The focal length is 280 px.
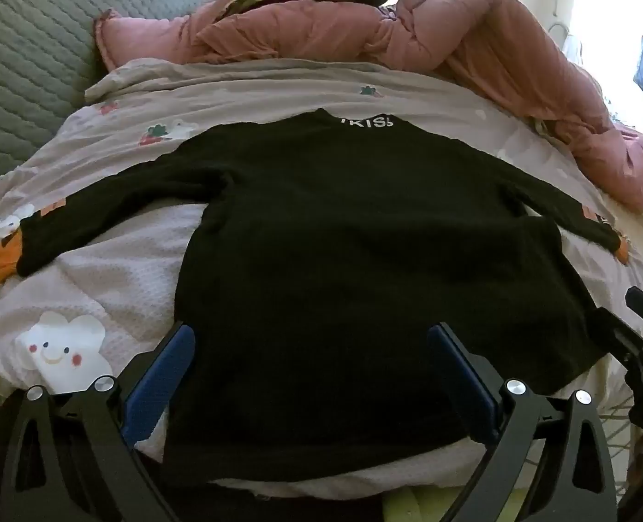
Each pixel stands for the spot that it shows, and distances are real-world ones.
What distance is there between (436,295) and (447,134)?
37.9 centimetres

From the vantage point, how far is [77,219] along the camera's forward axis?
223 millimetres

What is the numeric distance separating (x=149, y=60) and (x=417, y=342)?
31.11 inches

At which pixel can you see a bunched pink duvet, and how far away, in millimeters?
(470, 38), 510 millimeters

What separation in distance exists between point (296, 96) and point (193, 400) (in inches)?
19.75

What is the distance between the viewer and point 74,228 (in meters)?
0.213

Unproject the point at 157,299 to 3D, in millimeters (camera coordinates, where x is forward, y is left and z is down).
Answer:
(173, 113, 28)

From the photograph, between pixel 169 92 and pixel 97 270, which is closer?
pixel 97 270

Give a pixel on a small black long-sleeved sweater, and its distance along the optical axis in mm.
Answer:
(354, 250), 229 mm

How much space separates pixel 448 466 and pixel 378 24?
2.696ft

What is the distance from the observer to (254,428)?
14.4 centimetres

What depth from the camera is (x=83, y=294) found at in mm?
170

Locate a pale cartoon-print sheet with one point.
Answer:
(78, 305)

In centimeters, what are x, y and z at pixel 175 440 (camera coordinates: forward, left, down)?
(12.8, 8.5, 10.8)

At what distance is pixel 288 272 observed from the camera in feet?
0.687

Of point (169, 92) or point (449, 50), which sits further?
point (449, 50)

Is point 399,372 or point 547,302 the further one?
point 547,302

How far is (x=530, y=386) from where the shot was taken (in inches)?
6.63

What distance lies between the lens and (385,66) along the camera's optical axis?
22.49 inches

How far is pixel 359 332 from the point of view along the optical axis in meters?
0.190
